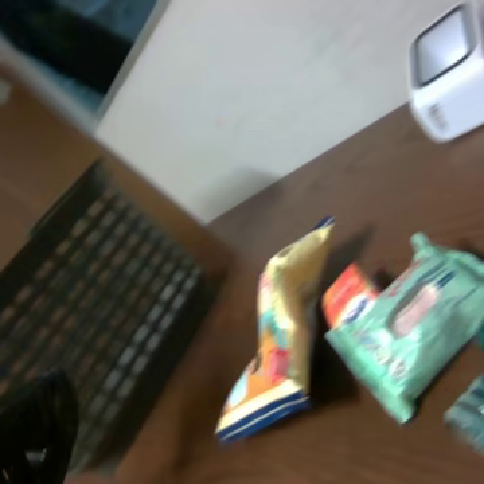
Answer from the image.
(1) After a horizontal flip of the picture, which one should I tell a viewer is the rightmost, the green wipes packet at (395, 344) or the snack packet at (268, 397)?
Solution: the snack packet
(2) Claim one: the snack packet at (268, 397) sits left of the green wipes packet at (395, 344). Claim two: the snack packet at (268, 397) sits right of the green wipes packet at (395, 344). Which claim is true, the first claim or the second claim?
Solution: the first claim
